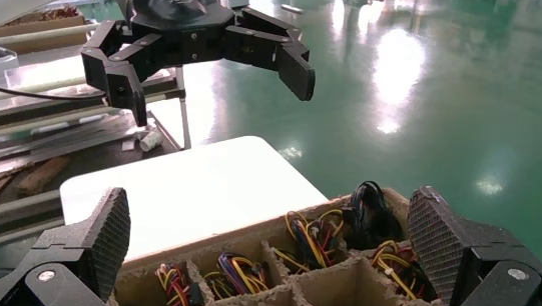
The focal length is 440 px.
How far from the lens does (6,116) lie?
128.6 centimetres

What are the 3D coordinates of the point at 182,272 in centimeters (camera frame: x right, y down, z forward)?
(-10.3, 13.9, 49.4)

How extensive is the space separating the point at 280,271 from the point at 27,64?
1519mm

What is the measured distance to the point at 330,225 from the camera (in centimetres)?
56.4

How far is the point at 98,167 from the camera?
1752 millimetres

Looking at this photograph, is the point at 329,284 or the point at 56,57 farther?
the point at 56,57

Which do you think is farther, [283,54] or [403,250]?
[403,250]

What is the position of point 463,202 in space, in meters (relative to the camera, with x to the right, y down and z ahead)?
(1.007, 0.264, 2.365)

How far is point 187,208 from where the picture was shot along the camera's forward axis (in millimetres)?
986

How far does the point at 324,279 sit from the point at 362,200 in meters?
0.127

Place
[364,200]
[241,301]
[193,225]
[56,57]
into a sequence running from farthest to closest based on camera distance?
[56,57] > [193,225] > [364,200] > [241,301]

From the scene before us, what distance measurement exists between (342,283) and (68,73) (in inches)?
52.80

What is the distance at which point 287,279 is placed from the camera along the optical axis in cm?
49.4

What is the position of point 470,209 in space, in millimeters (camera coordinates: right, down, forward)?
(1020, 294, 2310)

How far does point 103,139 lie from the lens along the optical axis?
195.6cm

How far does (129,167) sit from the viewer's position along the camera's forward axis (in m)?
1.150

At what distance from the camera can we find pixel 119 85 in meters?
0.263

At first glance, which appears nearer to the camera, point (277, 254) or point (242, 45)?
point (242, 45)

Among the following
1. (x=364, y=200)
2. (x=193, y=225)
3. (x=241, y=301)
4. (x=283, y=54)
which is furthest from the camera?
(x=193, y=225)

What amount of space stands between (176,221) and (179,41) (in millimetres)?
683

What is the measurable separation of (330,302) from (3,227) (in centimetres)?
135.5

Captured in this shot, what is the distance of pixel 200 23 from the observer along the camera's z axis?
32.1cm

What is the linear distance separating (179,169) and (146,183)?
0.100 metres
